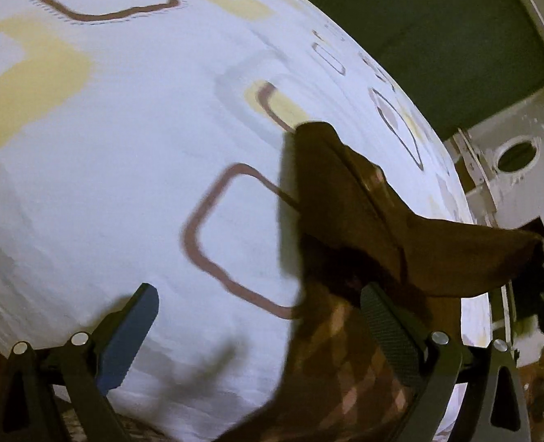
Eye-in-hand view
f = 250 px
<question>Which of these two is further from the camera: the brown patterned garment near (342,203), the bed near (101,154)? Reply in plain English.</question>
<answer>Between the bed near (101,154) and the brown patterned garment near (342,203), the one that lies farther from the camera is the brown patterned garment.</answer>
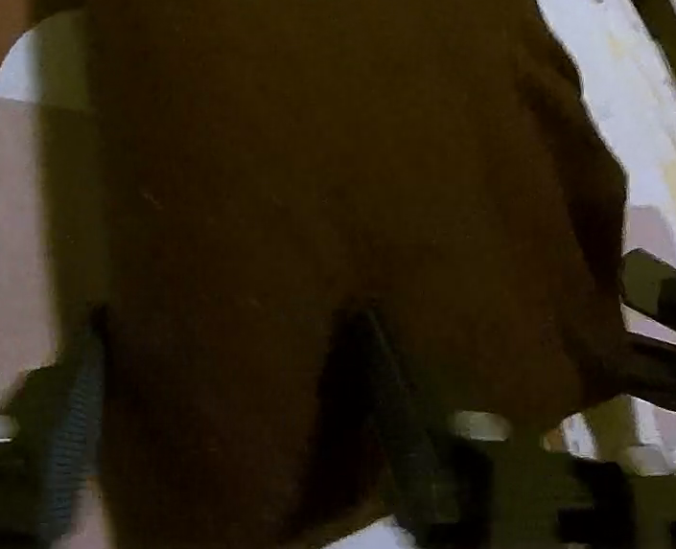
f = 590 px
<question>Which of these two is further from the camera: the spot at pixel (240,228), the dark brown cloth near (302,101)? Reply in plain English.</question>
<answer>Between the dark brown cloth near (302,101) and the spot at pixel (240,228), the one that lies farther from the camera is the dark brown cloth near (302,101).</answer>
